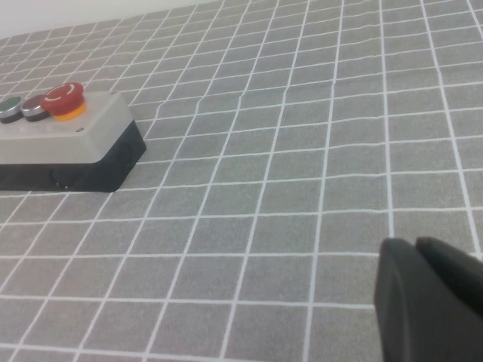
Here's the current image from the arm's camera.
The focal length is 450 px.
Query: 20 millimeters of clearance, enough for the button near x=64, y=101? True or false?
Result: false
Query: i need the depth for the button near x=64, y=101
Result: about 397 millimeters
